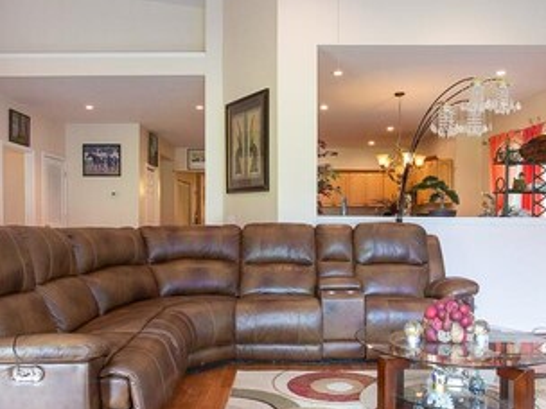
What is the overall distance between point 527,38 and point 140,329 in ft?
13.9

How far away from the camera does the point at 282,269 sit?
3.99m

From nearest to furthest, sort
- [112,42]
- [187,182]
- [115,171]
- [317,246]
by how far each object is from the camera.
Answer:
[317,246], [112,42], [115,171], [187,182]

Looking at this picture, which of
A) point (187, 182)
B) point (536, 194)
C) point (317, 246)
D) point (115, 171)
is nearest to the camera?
point (317, 246)

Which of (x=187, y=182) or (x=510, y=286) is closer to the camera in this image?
(x=510, y=286)

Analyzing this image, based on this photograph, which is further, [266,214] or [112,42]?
[112,42]

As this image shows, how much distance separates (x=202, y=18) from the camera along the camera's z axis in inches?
244

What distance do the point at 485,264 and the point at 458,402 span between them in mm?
2598

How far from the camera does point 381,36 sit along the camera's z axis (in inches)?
187

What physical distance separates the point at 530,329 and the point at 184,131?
6.76 metres

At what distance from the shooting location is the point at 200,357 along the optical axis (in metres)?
3.38

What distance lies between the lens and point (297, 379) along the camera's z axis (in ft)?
10.8

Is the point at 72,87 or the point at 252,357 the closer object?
the point at 252,357

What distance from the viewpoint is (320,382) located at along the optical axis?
3.22m

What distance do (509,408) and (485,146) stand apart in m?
6.71

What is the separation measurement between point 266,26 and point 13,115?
3944 mm

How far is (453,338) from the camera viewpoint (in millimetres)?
2346

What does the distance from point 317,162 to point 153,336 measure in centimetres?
270

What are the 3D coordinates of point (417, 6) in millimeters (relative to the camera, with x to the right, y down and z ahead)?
(1353, -1860, 4720)

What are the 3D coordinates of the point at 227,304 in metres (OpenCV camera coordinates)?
(-0.33, 0.71, 3.62)

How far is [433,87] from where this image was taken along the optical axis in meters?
6.41

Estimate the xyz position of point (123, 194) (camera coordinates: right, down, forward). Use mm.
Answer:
(-2523, -172, 8537)

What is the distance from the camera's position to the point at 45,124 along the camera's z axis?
788 cm
